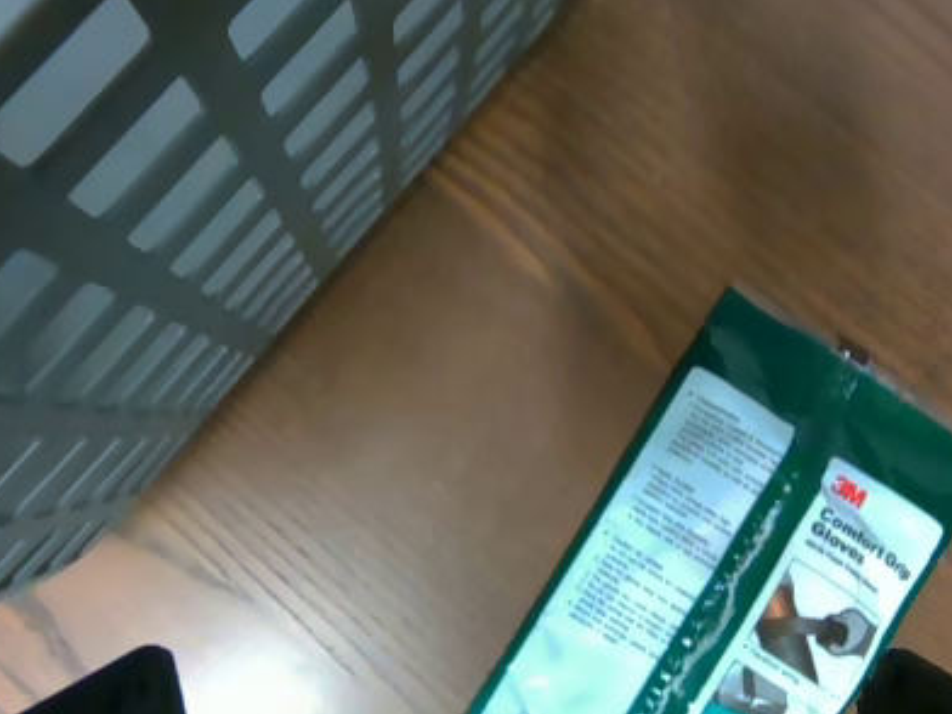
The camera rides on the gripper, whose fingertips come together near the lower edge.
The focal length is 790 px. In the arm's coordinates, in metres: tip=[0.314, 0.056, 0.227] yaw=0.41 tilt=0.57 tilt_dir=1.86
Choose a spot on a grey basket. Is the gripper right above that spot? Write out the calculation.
Grey basket: pixel (27, 280)
Where the gripper would land: (467, 558)
Error right in the picture ~ -0.076 m
Error up in the picture ~ 0.058 m
Picture right, in the arm's axes = (cos(yaw), sin(yaw)) = (cos(0.41), sin(0.41)) = (0.917, 0.399)
Picture up, in the arm's axes = (-sin(yaw), cos(yaw)) = (-0.399, 0.917)
Move = error right * picture right + error up * picture up = -0.076 * (0.917, 0.399) + 0.058 * (-0.399, 0.917) = (-0.093, 0.023) m
Target = tip + move = (0.314, 0.056) + (-0.093, 0.023) = (0.221, 0.079) m
Length of the move = sqrt((-0.093)**2 + 0.023**2) = 0.096 m
Lined up (within 0.02 m)? 0.096 >= 0.02, so no
